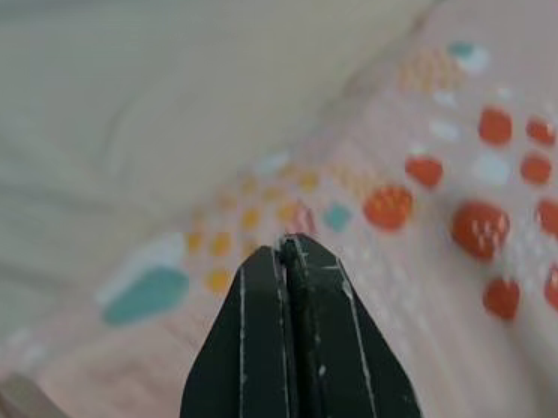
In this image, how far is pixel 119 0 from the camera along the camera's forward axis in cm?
79.5

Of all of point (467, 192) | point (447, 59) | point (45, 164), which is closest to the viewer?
point (467, 192)

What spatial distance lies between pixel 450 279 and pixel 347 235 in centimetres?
6.3

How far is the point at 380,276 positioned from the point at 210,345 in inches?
10.94

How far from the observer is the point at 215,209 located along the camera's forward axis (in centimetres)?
39.7

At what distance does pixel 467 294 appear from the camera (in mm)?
350

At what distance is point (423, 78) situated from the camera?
1.563 ft

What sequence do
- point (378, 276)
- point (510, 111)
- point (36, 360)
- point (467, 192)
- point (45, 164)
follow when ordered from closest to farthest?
1. point (36, 360)
2. point (378, 276)
3. point (467, 192)
4. point (510, 111)
5. point (45, 164)

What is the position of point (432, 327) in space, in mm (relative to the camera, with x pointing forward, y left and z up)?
(337, -83, -64)

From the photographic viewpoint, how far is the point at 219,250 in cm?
37.0

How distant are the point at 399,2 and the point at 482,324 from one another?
1.859ft

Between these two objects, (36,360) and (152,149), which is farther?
(152,149)

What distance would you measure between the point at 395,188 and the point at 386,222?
0.029m

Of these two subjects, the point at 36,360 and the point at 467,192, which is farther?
the point at 467,192

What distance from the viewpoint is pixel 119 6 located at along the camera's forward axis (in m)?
0.786

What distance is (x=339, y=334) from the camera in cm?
7.9

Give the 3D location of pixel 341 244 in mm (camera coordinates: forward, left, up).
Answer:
(365, -37, -21)

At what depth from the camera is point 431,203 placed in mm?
385

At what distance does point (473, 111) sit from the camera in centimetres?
44.6

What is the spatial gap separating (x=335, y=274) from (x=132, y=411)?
251mm

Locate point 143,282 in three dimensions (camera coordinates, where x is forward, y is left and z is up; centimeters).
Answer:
(36.1, 8.1, -4.4)

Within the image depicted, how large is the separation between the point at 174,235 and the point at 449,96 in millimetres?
230

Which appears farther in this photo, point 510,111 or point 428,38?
point 428,38
